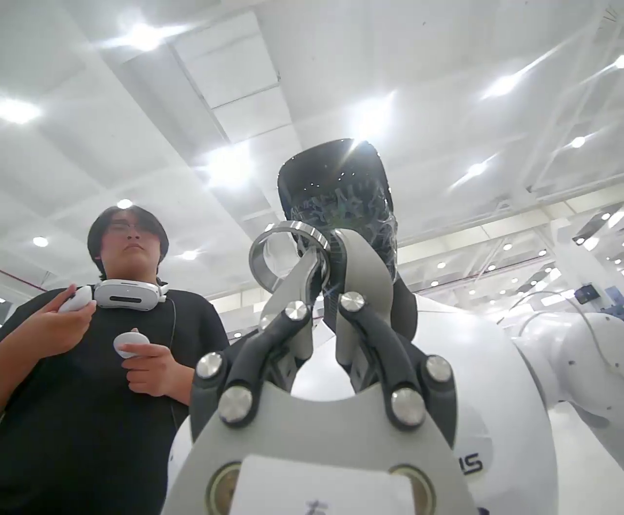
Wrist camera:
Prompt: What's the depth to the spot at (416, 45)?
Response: 2.19 m

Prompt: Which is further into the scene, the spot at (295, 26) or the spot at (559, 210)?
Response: the spot at (559, 210)

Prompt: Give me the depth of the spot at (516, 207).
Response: 4.20 m

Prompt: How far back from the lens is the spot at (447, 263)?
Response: 4.82 m

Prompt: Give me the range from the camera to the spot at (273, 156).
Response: 2.84 m

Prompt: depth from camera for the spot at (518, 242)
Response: 4.53 m

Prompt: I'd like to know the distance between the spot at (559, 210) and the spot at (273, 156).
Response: 5.22 m

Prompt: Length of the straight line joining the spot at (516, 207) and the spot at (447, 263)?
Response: 1.58 m

